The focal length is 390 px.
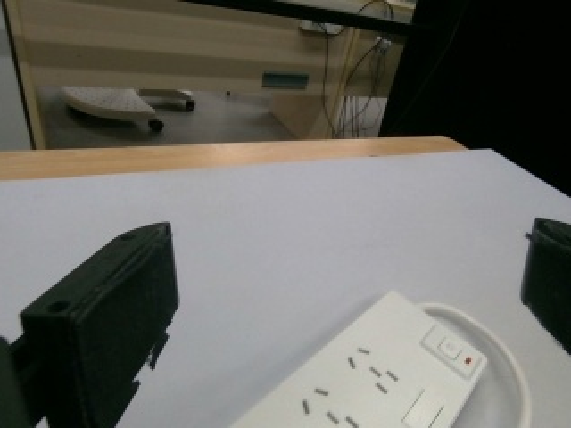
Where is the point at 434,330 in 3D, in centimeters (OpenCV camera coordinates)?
(10.9, 8.5, 27.6)

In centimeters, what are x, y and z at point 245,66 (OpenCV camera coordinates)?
(-14.9, -55.9, 148.0)

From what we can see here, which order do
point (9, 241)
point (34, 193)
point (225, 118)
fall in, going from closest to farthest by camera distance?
point (9, 241) → point (34, 193) → point (225, 118)

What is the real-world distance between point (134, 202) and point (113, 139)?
4.776 ft

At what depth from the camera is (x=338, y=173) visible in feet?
1.651

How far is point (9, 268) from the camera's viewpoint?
0.291m

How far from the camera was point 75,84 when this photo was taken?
1305mm

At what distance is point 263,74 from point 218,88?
184 mm

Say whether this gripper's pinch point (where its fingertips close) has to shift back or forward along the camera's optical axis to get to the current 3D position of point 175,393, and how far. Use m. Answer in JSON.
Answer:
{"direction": "forward", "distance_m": 0.123}

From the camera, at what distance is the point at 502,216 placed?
1.613 ft

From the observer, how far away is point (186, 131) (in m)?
1.865

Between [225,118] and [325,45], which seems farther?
[225,118]

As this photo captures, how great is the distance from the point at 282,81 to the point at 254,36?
0.708 ft

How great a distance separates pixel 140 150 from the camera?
498 mm

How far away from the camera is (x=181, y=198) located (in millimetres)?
398

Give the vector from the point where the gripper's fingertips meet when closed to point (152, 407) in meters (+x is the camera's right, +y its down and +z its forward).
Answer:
(-0.093, 0.104, 0.114)

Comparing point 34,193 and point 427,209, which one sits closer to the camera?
point 34,193

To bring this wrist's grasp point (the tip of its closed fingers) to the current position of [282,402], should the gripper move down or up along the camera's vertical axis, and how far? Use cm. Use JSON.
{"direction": "down", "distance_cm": 9.8}

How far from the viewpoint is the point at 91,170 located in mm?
441

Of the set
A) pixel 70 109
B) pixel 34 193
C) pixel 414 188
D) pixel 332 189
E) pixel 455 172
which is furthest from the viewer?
pixel 70 109

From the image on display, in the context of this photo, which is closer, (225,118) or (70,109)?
(70,109)

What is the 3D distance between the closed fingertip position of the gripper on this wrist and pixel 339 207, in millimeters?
328

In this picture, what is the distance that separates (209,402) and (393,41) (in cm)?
172.5

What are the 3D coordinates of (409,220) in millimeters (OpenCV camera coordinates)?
(145, 7, 442)

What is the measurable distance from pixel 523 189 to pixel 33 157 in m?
0.662

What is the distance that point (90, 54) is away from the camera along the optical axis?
1268 mm

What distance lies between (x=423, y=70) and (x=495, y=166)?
899 mm
